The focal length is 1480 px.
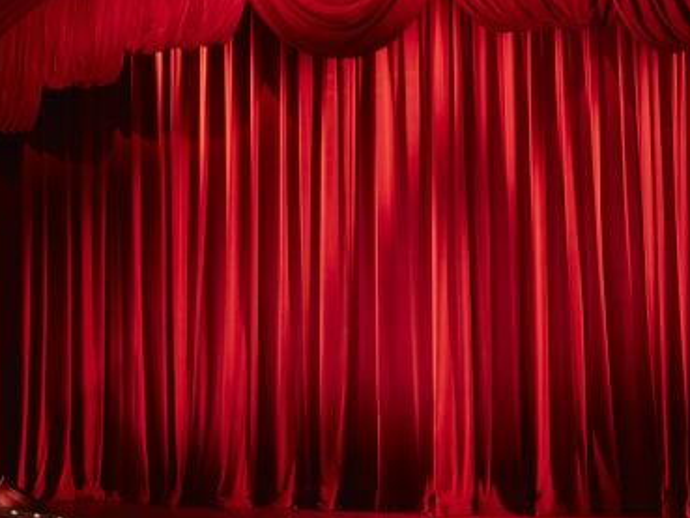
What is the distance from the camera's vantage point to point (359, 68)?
10743 millimetres

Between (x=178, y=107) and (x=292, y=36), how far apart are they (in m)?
1.57

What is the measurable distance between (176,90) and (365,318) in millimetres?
2185

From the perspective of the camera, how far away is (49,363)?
37.2 feet

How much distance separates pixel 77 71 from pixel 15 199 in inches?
61.3

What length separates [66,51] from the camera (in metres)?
10.2

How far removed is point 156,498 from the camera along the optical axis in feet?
36.4

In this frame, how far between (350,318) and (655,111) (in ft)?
8.71

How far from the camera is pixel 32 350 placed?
449 inches

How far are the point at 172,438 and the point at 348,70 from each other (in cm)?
302

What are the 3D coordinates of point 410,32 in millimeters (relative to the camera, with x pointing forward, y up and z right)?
(10601, 1634, 472)

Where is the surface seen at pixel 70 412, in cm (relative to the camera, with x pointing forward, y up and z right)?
(1124, -113, -204)

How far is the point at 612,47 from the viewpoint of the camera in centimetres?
1027

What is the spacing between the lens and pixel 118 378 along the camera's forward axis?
11.2m

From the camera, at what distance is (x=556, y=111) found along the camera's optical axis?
10454mm

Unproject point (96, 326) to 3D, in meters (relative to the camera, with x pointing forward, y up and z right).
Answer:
(11.28, -0.50, -1.87)

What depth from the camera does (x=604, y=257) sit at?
10.4 m

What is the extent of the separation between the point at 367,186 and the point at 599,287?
183 cm
